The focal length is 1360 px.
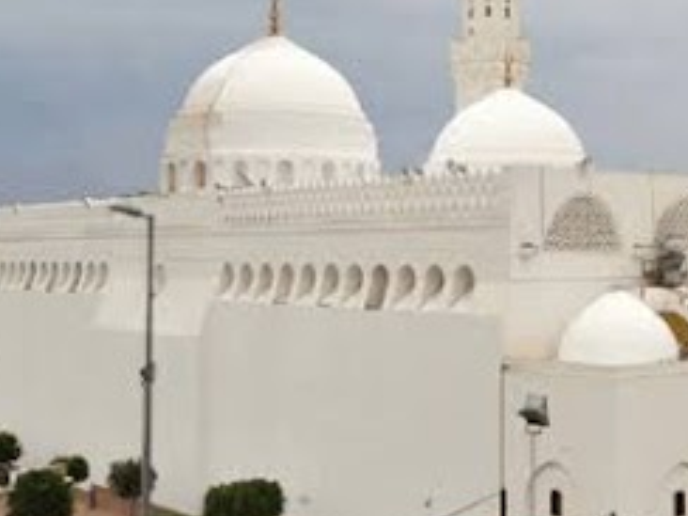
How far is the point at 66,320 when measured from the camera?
4347 centimetres

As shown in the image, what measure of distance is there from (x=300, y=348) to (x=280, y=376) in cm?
109

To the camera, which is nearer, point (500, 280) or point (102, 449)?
point (500, 280)

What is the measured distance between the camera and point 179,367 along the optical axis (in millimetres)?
36864

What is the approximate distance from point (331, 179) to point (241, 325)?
824 cm

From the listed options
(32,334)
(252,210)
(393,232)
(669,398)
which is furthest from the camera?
(32,334)

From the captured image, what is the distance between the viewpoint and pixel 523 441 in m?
24.8

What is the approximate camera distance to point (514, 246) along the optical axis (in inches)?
1042

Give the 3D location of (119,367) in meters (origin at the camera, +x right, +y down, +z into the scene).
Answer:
(-6.12, 3.06, 39.63)

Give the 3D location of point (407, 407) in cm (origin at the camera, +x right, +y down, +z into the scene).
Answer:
(131, 307, 2819)

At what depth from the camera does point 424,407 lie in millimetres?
27675

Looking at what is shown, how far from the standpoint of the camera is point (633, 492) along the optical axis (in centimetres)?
2302

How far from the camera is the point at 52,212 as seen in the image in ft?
154

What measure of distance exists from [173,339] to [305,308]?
6407 millimetres

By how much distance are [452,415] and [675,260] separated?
18.9ft

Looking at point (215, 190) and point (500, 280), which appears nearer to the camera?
point (500, 280)

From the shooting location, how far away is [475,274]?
27.7 m

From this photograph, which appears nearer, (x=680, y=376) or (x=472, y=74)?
(x=680, y=376)

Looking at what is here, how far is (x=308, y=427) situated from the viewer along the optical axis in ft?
103

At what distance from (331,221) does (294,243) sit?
6.29ft

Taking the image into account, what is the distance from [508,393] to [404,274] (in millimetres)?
5653

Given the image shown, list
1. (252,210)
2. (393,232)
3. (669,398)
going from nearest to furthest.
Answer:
(669,398) < (393,232) < (252,210)

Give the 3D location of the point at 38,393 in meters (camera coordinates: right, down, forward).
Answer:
(-9.42, 4.24, 45.06)
